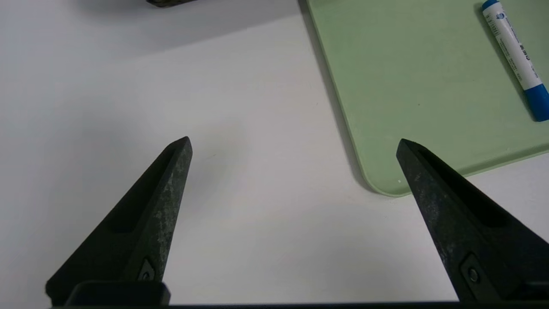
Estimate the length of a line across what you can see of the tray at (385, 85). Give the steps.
Real span: about 19.8 cm
Edge pixels: (339, 104), (502, 52)
Span in the image = sqrt((502 - 339)^2 + (104 - 52)^2) = 171 px
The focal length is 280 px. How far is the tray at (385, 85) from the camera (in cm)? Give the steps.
Distance = focal length * real span / span in the image = 280 * 19.8 / 171 = 32.4 cm
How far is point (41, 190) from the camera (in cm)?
29.4
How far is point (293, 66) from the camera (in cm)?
31.0
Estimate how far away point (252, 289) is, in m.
0.283
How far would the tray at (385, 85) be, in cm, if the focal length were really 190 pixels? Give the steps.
Distance = focal length * real span / span in the image = 190 * 19.8 / 171 = 22.0 cm
